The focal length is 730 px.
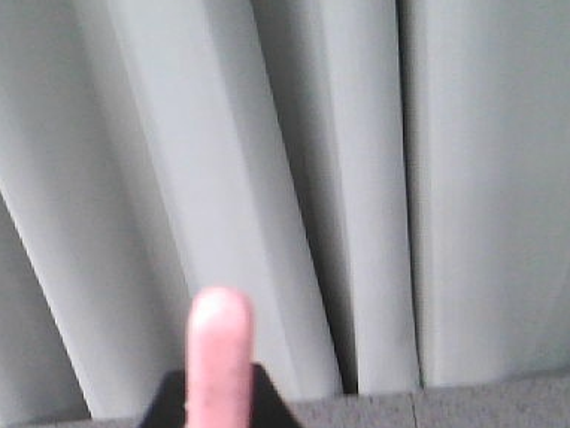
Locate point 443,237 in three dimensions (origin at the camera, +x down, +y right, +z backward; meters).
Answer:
(0.014, 0.091, -0.438)

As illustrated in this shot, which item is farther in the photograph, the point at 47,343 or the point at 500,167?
the point at 47,343

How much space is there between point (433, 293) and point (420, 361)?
0.065 m

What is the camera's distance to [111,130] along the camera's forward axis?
0.451 meters

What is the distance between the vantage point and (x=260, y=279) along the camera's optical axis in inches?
18.05

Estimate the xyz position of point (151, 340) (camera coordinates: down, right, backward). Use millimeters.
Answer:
(91, -96, -521)

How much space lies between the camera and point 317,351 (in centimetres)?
49.2

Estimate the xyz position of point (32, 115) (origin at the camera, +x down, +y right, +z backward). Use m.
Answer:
(-0.058, -0.148, -0.418)

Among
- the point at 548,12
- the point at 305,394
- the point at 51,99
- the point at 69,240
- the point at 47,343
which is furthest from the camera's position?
the point at 47,343

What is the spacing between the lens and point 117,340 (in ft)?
1.649

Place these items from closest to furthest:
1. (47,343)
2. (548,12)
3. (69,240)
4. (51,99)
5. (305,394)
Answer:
(548,12) → (51,99) → (69,240) → (305,394) → (47,343)

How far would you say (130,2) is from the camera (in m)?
0.384

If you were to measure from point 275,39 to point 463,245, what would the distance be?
161mm

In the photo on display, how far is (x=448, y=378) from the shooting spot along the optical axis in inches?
19.50

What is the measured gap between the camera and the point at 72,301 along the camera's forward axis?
18.76 inches

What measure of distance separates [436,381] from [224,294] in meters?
0.440

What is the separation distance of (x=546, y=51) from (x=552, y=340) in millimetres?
198

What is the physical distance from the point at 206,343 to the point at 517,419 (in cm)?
42.2

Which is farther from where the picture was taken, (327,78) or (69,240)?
(69,240)

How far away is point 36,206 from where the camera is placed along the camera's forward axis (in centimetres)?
43.9

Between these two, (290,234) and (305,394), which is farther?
(305,394)

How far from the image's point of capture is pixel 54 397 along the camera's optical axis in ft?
1.845

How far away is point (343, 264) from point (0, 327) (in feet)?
0.830
